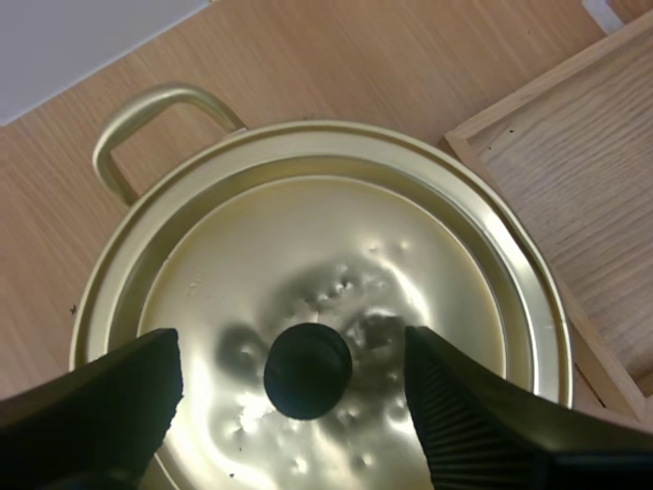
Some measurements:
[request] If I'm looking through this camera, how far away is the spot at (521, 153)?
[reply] That's 8.2 inches.
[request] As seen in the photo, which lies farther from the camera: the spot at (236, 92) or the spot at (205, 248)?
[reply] It's the spot at (236, 92).
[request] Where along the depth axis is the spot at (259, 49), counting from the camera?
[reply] It's about 9.0 inches away.
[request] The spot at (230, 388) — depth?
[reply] Roughly 5.2 inches from the viewpoint.
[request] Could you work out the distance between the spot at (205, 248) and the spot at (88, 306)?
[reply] Roughly 1.8 inches in a straight line.
